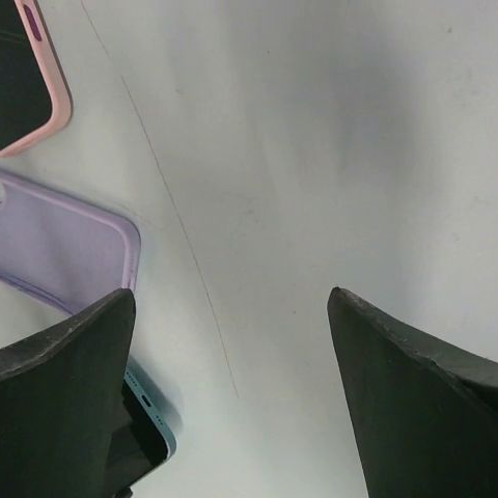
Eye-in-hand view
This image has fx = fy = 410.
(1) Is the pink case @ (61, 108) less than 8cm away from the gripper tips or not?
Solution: No
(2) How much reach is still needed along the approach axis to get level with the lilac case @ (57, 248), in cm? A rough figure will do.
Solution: 9
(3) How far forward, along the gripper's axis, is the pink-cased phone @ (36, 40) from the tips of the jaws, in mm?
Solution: 138
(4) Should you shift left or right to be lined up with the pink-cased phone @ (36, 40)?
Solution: left
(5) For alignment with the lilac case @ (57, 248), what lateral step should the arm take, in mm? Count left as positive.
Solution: 113
